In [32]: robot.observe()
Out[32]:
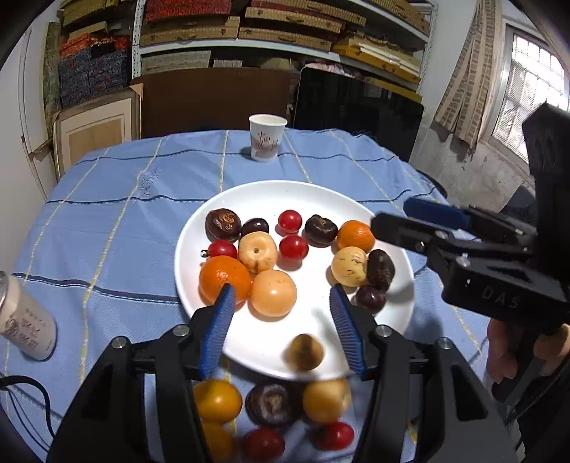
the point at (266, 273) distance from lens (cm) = 19.0
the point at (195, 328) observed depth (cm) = 7.7
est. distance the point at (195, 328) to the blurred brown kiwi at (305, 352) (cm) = 9.6
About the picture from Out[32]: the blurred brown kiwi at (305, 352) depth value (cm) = 14.3
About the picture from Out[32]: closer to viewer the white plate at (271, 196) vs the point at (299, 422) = point at (299, 422)
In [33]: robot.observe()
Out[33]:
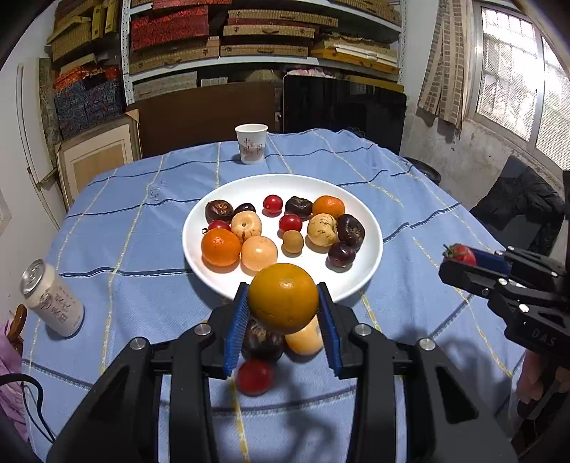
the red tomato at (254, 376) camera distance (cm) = 14.9
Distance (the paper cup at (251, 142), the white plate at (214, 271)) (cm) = 31.6
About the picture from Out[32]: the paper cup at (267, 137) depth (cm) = 37.4
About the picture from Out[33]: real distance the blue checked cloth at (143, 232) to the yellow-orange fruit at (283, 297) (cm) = 30.6
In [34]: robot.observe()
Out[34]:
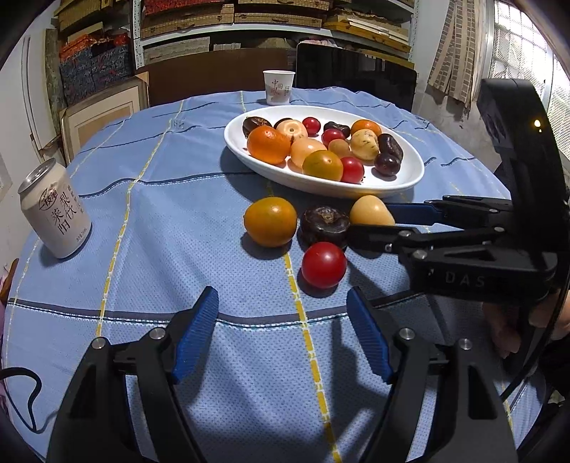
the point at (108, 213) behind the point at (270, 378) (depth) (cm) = 8.2
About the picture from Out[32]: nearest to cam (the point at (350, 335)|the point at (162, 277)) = point at (350, 335)
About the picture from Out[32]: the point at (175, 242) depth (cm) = 24.1
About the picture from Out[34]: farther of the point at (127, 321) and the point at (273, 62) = point at (273, 62)
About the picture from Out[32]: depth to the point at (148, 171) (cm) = 34.3
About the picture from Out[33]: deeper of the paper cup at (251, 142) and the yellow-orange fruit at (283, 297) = paper cup
